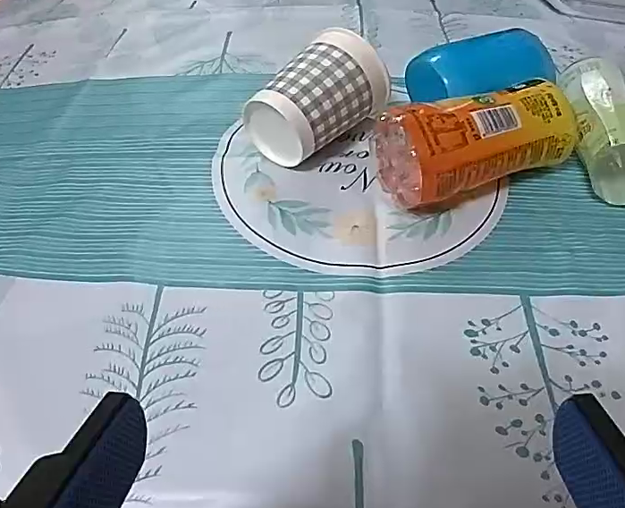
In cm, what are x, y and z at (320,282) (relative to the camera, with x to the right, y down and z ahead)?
(0.5, 1.6, 31.1)

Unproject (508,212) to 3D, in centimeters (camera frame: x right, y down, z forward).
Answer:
(12.8, -2.7, 34.5)

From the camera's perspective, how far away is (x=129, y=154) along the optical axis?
1.283 ft

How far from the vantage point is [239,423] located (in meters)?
0.26

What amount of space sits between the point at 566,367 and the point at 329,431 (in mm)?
131

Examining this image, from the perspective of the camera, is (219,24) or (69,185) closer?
(69,185)

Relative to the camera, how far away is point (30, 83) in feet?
1.55

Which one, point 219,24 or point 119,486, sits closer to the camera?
point 119,486

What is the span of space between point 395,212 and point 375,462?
16.4cm

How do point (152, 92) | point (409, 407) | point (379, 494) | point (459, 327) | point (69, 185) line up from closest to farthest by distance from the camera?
point (379, 494) → point (409, 407) → point (459, 327) → point (69, 185) → point (152, 92)

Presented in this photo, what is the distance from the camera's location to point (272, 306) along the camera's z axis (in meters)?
0.30

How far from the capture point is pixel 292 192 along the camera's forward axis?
0.36 meters

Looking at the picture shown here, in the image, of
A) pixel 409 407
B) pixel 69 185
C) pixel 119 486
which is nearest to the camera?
pixel 119 486

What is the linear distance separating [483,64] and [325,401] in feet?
0.86

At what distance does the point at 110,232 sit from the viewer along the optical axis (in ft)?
1.12

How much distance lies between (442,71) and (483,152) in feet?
0.28

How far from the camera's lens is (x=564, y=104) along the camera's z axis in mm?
327

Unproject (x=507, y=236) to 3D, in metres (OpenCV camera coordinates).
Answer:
(0.122, -0.011, 0.331)

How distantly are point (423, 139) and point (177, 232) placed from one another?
0.16 meters

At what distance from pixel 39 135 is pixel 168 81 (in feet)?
0.40

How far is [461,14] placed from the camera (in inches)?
21.34

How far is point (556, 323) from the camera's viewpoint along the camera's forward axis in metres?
0.29

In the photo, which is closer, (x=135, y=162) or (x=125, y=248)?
(x=125, y=248)
